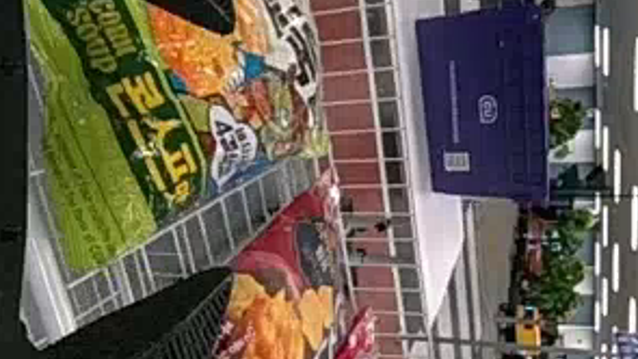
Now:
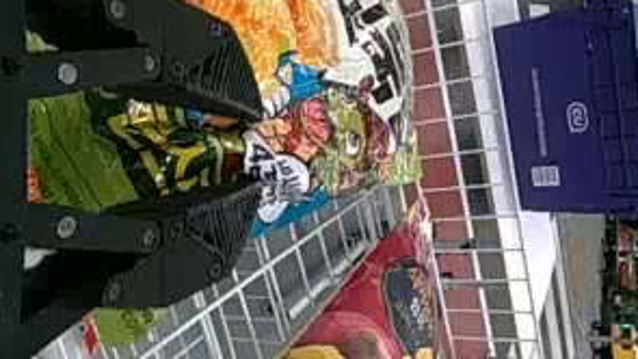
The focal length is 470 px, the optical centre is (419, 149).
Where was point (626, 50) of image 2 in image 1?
[534, 51]
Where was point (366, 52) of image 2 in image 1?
[289, 45]
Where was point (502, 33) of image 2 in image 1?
[424, 26]
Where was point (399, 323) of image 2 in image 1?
[305, 264]
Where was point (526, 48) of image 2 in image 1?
[445, 42]
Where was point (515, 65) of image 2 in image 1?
[434, 57]
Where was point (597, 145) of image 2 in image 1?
[504, 136]
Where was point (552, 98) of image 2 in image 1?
[466, 90]
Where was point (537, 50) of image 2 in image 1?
[455, 44]
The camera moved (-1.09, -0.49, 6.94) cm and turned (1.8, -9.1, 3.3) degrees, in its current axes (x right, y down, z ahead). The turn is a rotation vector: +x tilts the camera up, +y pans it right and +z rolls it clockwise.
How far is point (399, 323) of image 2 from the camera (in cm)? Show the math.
In image 1: (305, 264)
Lens distortion: small
Corrected for the turn = (305, 264) rotated by (-1.8, 9.1, -3.3) degrees = (388, 281)
Disparity in y = 281 - 323 = -42 px
Pixels from centre = 281 - 149 = 132 px
Depth = (focal length × move down - pixels from centre × move ahead) / disparity = (470 × (-0.49) - 132 × 6.94) / (-42) = (-230.3 - 916.08) / (-42) = -1146.38 / (-42) = 27.3 cm
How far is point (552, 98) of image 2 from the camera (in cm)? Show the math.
In image 1: (466, 90)
Lens distortion: small
Corrected for the turn = (466, 90) rotated by (-1.8, 9.1, -3.3) degrees = (540, 99)
Disparity in x = 540 - 552 = -12 px
Pixels from centre = 540 - 419 = 121 px
Depth = (focal length × move right - pixels from centre × move ahead) / disparity = (470 × (-1.09) - 121 × 6.94) / (-12) = (-512.3 - 839.74) / (-12) = -1352.04 / (-12) = 112.7 cm
